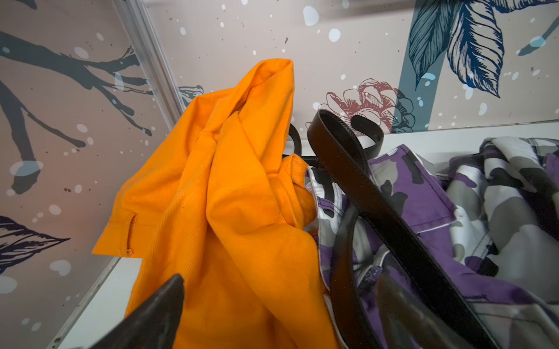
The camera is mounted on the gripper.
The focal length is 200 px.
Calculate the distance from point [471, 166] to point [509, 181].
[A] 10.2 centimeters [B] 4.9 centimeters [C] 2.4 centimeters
B
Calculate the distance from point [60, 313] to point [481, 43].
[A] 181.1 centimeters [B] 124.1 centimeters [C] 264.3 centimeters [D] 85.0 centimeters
D
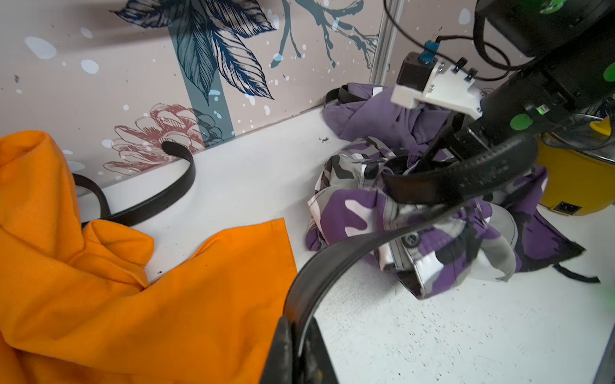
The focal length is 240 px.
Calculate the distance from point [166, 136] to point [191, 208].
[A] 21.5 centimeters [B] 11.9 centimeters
A
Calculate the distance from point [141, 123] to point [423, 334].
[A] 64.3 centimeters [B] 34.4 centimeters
A
